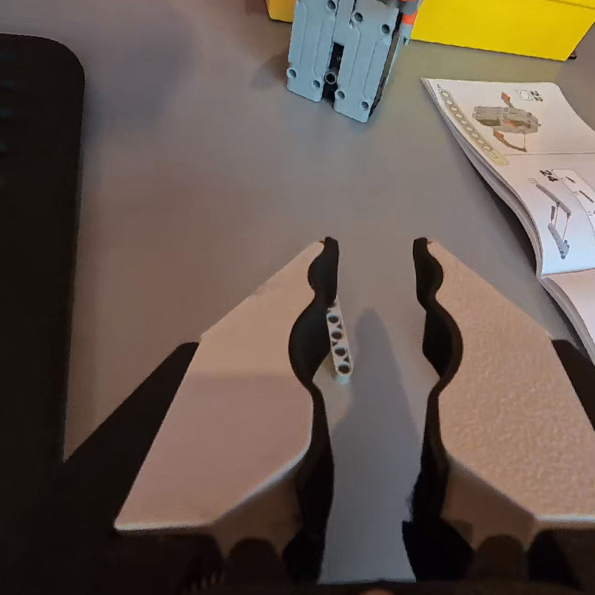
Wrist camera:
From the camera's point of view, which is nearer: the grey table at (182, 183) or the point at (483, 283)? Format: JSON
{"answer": "point at (483, 283)"}
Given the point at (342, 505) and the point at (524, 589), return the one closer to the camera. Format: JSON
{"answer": "point at (524, 589)"}
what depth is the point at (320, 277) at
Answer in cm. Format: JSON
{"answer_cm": 11.9}
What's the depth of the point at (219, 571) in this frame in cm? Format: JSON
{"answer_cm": 6.9}
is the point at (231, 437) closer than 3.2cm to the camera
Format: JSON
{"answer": false}
